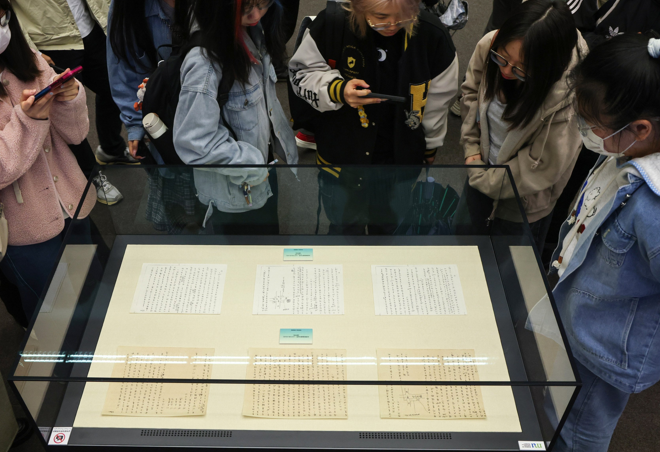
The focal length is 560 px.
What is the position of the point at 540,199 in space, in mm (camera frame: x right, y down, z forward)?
(787, -100, 2129)

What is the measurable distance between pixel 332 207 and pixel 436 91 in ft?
2.17

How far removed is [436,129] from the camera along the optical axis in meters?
2.31

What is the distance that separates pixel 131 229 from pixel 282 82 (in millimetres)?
2625

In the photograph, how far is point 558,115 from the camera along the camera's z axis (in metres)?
1.88

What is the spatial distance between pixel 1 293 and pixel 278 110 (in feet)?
4.74

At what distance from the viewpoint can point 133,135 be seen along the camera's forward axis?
227 cm

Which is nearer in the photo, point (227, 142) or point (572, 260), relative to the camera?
point (572, 260)

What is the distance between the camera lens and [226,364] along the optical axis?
1461mm

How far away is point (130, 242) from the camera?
1917 mm

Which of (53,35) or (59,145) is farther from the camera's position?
(53,35)

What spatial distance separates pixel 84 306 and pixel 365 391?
0.88 meters

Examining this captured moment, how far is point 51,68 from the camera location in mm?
1993

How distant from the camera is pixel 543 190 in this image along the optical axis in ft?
6.93

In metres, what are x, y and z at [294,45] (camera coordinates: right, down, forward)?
(-0.29, -1.47, 4.51)

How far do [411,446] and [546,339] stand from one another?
0.45 m

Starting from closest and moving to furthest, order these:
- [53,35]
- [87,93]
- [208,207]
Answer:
1. [208,207]
2. [53,35]
3. [87,93]

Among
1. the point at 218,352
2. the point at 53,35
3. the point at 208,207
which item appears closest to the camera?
the point at 218,352

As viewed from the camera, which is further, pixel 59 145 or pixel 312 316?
pixel 59 145

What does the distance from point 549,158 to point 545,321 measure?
26.8 inches

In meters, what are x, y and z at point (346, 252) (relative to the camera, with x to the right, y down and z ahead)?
(0.06, 0.09, 1.90)

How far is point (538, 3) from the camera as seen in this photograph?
1772 mm

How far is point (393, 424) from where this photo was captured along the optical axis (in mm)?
1488
